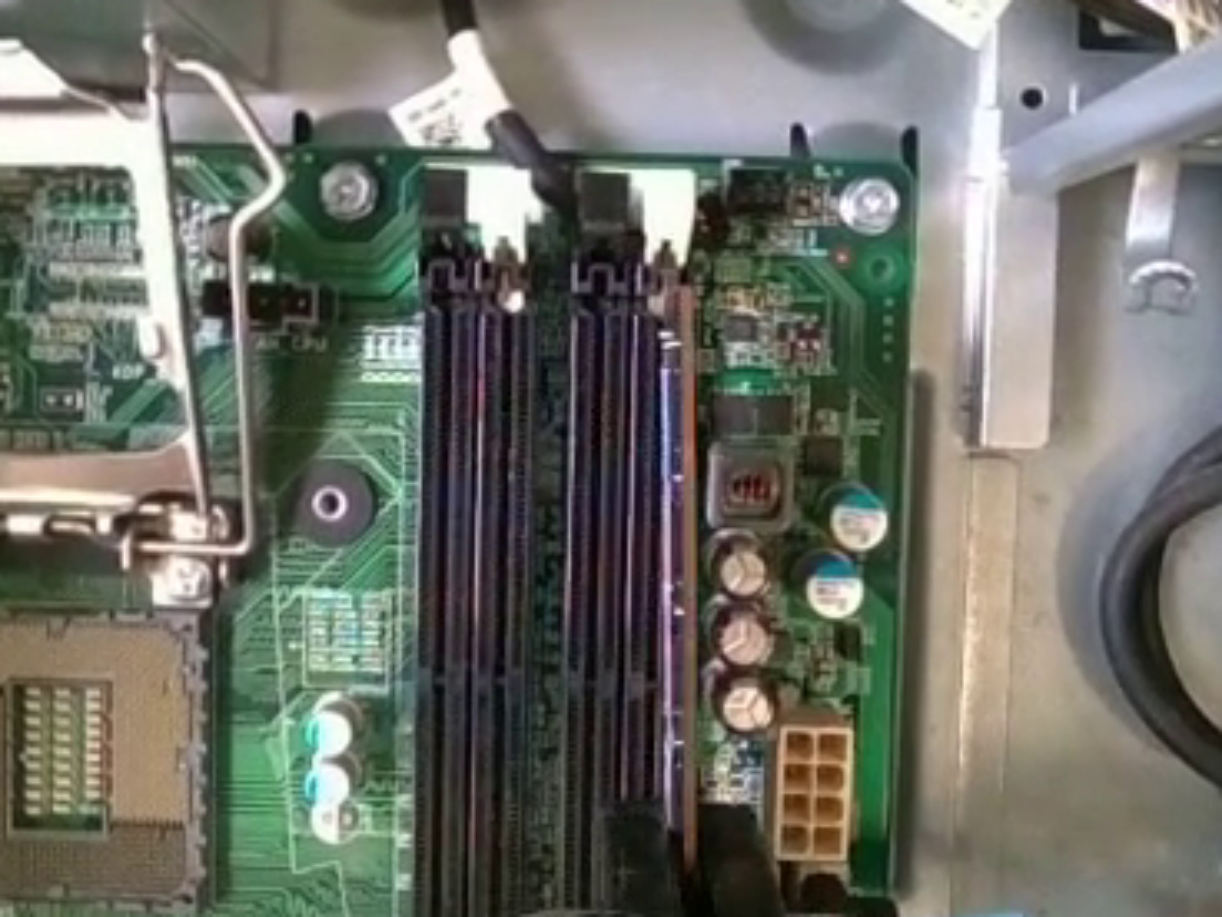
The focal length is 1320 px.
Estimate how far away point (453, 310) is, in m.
0.176
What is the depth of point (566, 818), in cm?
18.2
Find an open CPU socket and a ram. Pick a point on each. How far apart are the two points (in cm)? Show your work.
Open CPU socket: at (61, 752), depth ≈ 18.5 cm
Ram: at (682, 539), depth ≈ 17.4 cm
Difference across the image ≈ 9.2 cm
Depth difference = 18.5 − 17.4 = 1.1 cm
Straight-line distance = √(difference across the image² + depth difference²) = √(9.2² + 1.1²) = 9.3 cm
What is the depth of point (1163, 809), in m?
0.200
